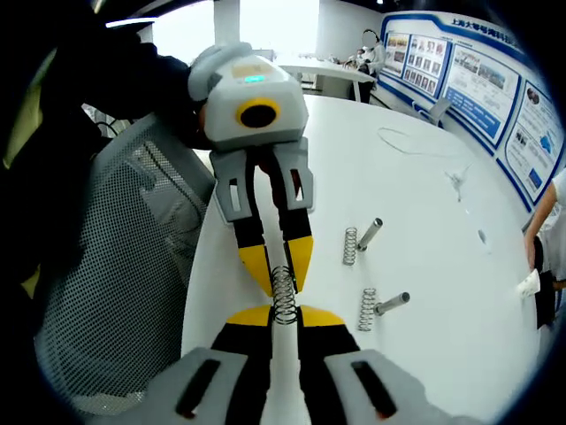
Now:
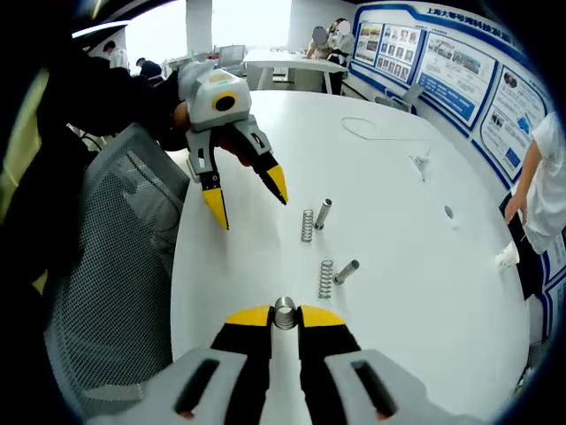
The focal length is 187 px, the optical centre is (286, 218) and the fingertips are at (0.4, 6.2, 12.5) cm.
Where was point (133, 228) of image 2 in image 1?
[146, 227]
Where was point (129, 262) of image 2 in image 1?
[140, 265]
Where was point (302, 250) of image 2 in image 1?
[343, 273]
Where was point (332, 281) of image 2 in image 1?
[374, 311]
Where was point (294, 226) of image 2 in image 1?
[336, 245]
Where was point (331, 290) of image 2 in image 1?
[372, 322]
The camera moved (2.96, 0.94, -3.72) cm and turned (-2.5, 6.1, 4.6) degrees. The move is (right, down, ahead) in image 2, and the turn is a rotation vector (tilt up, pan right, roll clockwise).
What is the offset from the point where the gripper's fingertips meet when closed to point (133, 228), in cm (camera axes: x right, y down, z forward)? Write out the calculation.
Same point in image 1: (146, 227)
Lens distortion: too large to triangulate
Depth by eye ≈ 20.9 cm
Right of the camera ≈ -22.9 cm
Down from the camera ≈ 1.6 cm
From the fingertips = (right, down, depth) − fingertips = (-22.9, 1.6, 20.9) − (0.4, 6.2, 12.5) = (-23.3, -4.6, 8.4) cm
Between the fingers? no
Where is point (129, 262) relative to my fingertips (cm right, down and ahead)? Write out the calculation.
Same point in image 1: (140, 265)
Lens distortion: too large to triangulate
Depth by eye ≈ 18.2 cm
Right of the camera ≈ -21.4 cm
Down from the camera ≈ 6.0 cm
From the fingertips = (right, down, depth) − fingertips = (-21.4, 6.0, 18.2) − (0.4, 6.2, 12.5) = (-21.8, -0.2, 5.7) cm
Between the fingers? no
